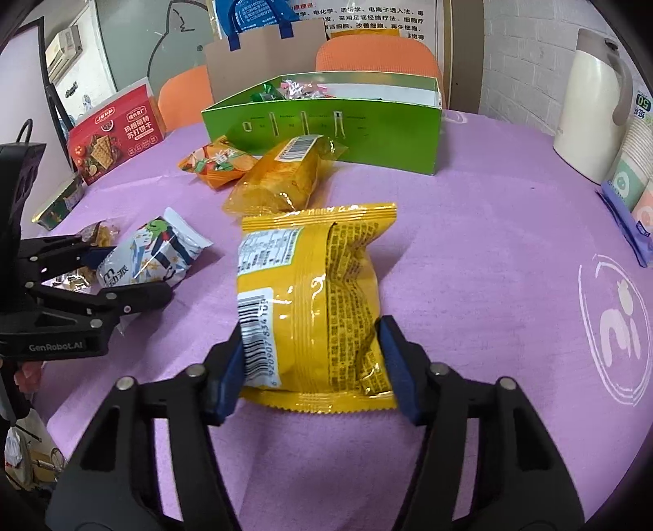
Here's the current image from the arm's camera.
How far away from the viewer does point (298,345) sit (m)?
0.094 meters.

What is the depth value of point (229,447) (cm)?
9.2 centimeters.

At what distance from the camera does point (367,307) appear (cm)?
10.9 centimeters.

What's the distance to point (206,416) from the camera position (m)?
0.060 meters.

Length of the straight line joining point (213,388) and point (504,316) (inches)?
6.1 inches.

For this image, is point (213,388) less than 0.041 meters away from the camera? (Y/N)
N.

